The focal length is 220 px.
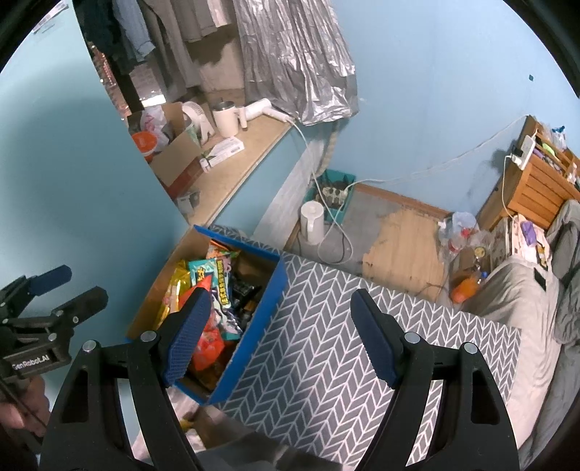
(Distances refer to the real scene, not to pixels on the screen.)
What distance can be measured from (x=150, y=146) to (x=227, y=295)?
43.0 centimetres

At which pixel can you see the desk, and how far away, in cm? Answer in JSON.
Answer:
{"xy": [326, 344], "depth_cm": 40.0}

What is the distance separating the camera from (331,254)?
128.9 cm

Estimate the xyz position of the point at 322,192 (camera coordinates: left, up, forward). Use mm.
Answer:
(-275, 271, 1430)

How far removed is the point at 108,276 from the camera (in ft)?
1.22

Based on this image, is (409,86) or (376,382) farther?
(409,86)

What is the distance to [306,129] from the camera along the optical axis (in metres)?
1.09

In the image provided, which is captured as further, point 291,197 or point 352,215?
point 352,215

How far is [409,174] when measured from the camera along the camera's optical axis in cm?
121.5

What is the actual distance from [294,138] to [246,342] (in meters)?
0.93

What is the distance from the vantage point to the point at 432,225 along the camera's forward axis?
127.7 cm

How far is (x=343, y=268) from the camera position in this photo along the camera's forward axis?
123.1 centimetres

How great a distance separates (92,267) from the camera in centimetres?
33.1

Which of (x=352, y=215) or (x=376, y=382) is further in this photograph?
(x=352, y=215)

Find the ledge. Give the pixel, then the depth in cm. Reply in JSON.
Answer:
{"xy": [232, 174], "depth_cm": 67.6}

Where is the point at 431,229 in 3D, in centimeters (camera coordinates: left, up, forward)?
(-101.4, 2.8, 126.4)

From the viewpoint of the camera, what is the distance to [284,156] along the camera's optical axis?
37.90 inches

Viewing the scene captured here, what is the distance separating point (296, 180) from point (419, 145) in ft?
2.48

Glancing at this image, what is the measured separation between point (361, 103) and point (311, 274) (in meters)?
1.03
